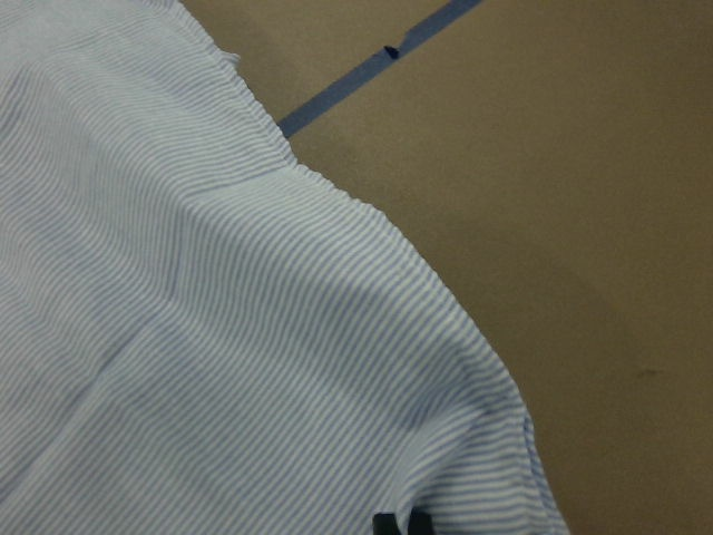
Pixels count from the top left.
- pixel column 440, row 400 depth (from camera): 15.3cm.
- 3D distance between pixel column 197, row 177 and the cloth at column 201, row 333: 5.5cm.
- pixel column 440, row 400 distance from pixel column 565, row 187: 9.7cm.
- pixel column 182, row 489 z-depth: 16.4cm.
